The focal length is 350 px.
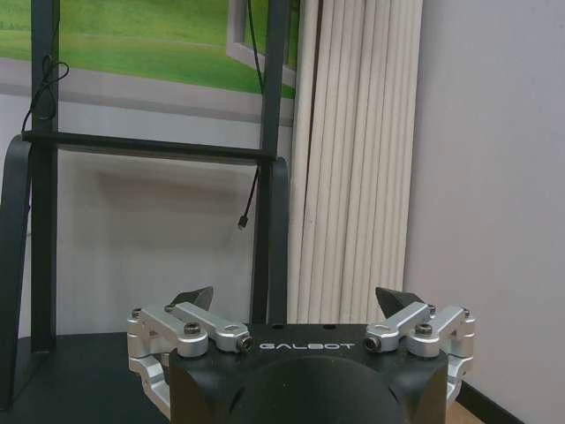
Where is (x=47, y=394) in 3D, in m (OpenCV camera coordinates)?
(-0.446, 0.344, 0.662)

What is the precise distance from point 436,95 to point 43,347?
1.21 metres

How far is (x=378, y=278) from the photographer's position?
1.03 m

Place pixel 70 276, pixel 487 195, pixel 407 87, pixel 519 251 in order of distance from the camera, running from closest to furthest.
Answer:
pixel 519 251
pixel 487 195
pixel 70 276
pixel 407 87

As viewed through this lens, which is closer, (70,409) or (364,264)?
(70,409)

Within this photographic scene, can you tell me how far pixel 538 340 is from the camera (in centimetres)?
70.9

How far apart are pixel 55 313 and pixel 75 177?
33.9cm

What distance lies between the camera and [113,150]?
712 millimetres

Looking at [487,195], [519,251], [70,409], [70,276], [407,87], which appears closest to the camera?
[70,409]

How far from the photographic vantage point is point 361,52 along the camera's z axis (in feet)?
3.11

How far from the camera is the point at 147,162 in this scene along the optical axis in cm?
94.3

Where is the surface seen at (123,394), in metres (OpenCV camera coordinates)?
(-0.309, 0.355, 0.681)

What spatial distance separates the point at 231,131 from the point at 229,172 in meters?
0.12

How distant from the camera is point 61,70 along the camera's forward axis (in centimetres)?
84.8

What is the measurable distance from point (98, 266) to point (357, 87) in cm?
86.5

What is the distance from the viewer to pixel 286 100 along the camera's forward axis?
1042 mm

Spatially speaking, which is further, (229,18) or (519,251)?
(229,18)

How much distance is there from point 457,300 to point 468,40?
67.5 centimetres

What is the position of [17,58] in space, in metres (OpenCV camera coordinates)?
(-0.627, -0.377, 0.821)

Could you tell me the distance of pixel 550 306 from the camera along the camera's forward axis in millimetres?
689

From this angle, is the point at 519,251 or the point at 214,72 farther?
the point at 214,72

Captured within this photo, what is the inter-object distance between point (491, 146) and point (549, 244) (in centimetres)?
26.0

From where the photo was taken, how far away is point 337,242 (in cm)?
98.2
